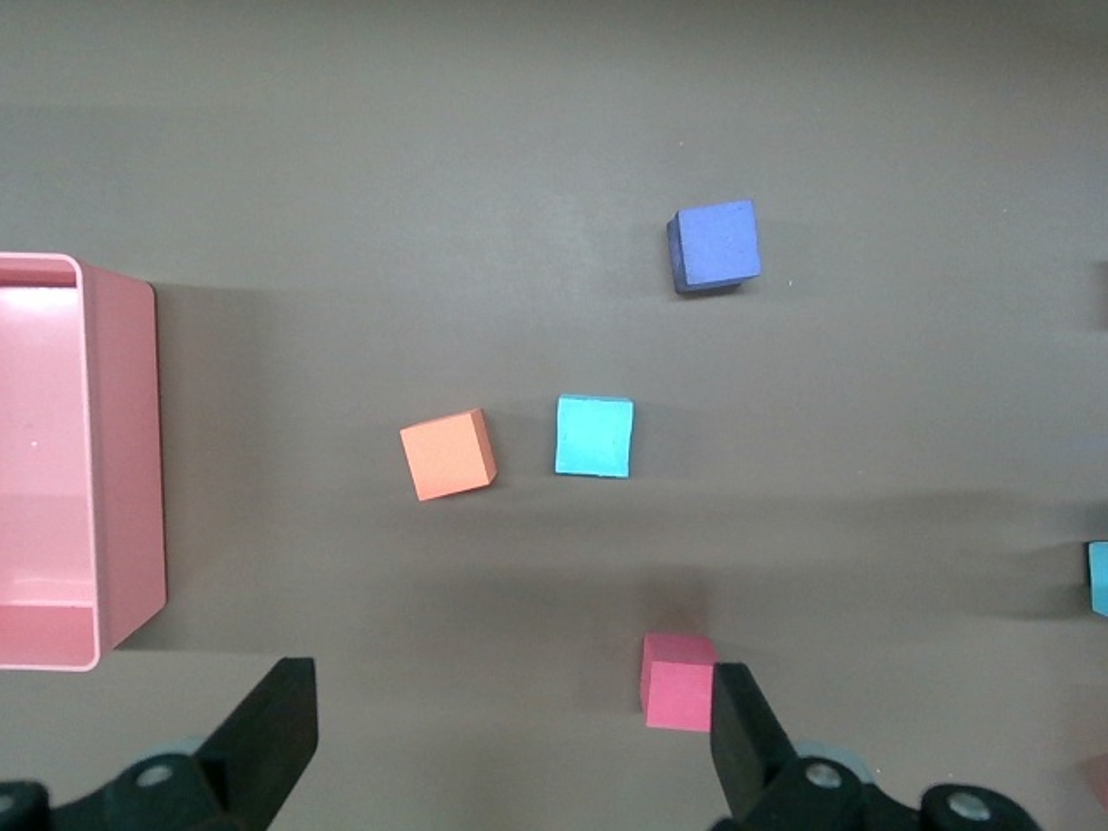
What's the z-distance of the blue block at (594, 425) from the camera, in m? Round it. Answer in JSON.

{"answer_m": 0.54}

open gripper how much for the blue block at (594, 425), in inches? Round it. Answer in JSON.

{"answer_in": 2}

